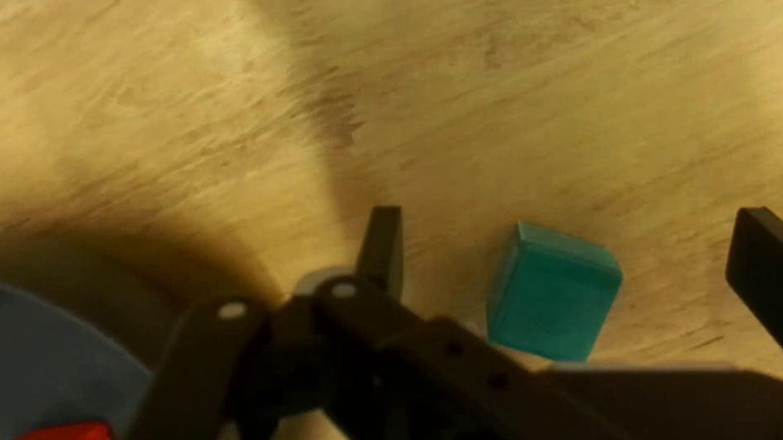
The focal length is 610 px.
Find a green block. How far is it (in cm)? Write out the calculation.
Pixel: (558, 295)
Edge pixels: (496, 277), (607, 315)
Apparent size = √((607 − 496)² + (315 − 277)²) = 117 px
Physical size ≈ 3.6 cm
Distance = focal length × physical size / apparent size = 610 × 3.6 / 117 = 18.8 cm
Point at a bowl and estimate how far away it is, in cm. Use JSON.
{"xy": [8, 362], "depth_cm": 22.4}
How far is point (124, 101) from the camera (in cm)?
19.7
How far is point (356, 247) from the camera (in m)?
0.21
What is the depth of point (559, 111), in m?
0.19
